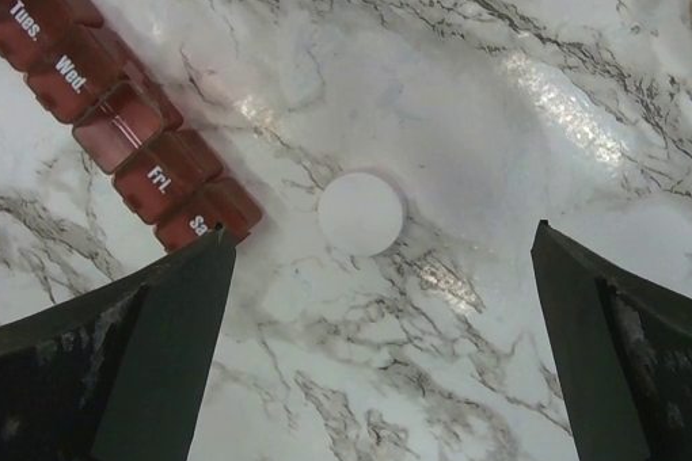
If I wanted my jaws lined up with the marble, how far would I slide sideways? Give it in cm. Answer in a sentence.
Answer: The side offset from the fingertips to the marble works out to 2.9 cm right.
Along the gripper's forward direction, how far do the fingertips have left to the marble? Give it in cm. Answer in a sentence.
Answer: The remaining forward travel before the fingers are even with the marble is 11.5 cm.
